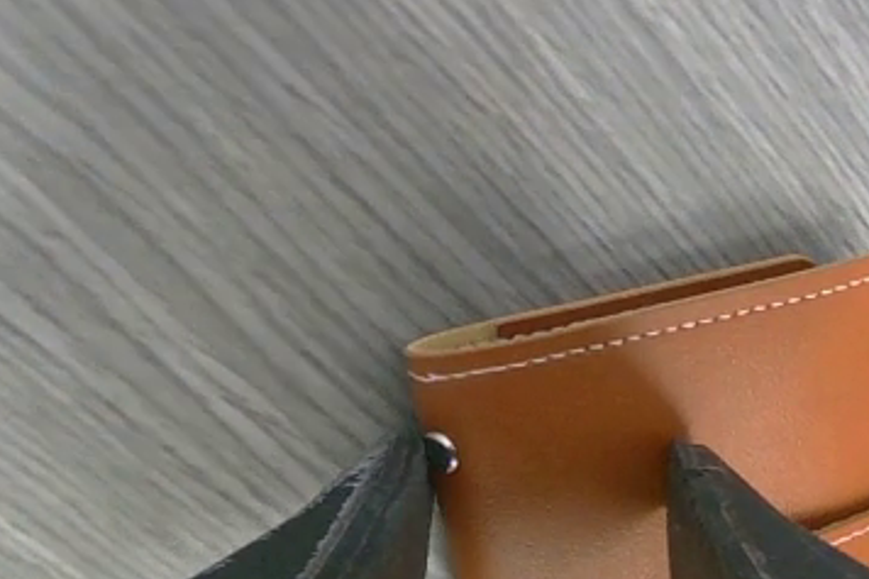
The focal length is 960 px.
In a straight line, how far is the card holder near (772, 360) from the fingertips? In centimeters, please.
The straight-line distance between the gripper tips and the card holder near (772, 360) is 3.9 centimeters.
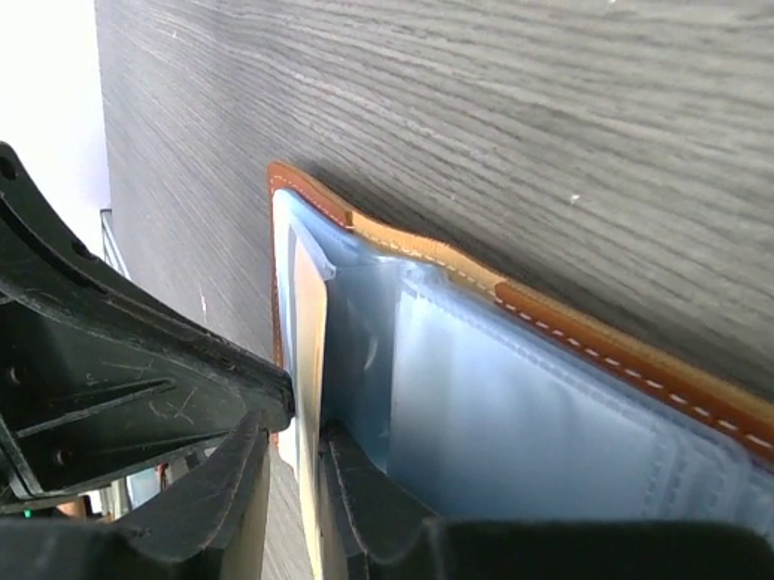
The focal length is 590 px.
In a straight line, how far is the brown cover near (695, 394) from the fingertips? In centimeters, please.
The straight-line distance between the gripper tips and the brown cover near (695, 394) is 9.4 centimeters.
